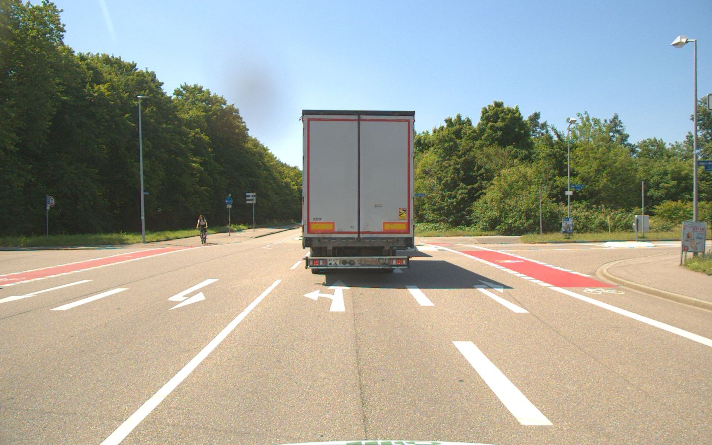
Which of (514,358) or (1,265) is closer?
(514,358)

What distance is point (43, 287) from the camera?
1316 centimetres

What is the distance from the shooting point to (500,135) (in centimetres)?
5797

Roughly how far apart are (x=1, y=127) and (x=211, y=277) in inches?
1294

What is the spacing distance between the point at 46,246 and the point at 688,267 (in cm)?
3256

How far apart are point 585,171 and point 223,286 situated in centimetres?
3754

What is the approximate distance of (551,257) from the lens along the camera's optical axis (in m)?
20.9

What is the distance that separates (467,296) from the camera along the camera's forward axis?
11.7 meters

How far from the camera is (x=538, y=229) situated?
41.9 metres

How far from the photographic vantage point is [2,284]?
1395 cm

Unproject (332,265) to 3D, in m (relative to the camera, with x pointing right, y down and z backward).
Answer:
(-0.65, 0.98, -13.26)

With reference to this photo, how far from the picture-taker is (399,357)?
6.63m

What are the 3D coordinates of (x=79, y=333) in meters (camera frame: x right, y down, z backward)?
(-3.68, 1.43, -7.80)

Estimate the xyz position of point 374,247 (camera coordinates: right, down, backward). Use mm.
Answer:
(311, 663, -14387)

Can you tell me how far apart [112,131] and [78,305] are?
4450 cm

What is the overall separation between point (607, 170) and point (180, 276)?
3673cm

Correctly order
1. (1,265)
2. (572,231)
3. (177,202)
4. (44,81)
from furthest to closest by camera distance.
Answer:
(177,202)
(44,81)
(572,231)
(1,265)

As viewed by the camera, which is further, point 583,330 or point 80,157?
point 80,157

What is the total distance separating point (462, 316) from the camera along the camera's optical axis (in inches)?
365

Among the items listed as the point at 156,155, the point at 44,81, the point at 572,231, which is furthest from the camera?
the point at 156,155

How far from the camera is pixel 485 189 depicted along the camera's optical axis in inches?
1894

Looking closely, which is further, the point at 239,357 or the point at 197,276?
the point at 197,276

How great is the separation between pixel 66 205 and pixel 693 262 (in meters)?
43.9
